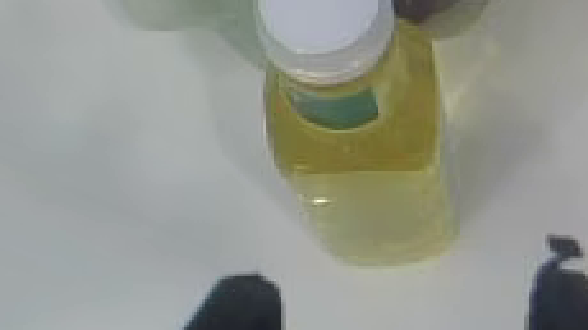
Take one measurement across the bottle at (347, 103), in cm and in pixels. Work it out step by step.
True size ≈ 6.0 cm
Edge pixels: (267, 113), (439, 92)
Size in the image = √((439 − 267)² + (113 − 92)²) = 173 px
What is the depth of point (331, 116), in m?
0.405
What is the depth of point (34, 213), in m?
0.569
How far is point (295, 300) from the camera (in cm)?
53.8
